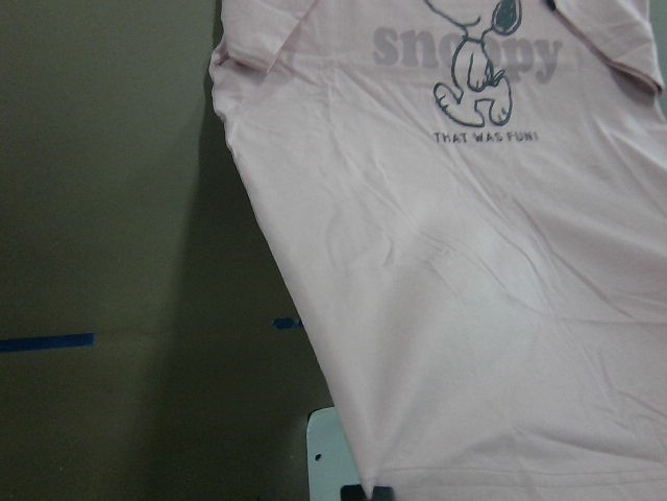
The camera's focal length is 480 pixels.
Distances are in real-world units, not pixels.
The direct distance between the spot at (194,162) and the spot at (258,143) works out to 5.6 centimetres.
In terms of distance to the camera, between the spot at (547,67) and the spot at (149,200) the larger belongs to the spot at (547,67).
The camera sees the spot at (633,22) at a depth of 50.2 centimetres.
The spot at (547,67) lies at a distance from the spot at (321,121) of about 24.1 centimetres.
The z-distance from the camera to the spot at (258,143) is 40.5 centimetres.
